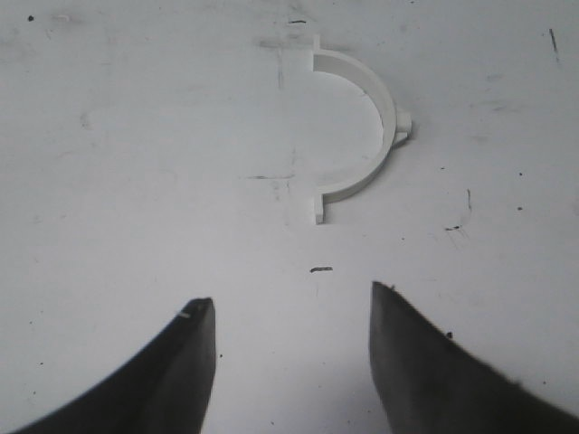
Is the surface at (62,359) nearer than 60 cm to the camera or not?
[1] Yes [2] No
[1] Yes
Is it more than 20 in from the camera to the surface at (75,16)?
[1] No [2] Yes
[1] No
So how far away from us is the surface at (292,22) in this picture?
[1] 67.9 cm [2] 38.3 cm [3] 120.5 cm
[2] 38.3 cm
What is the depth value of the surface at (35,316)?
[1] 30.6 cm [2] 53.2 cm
[1] 30.6 cm
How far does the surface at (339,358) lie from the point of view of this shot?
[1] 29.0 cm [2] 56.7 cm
[1] 29.0 cm
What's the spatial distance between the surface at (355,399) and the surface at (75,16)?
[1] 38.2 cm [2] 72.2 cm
[1] 38.2 cm
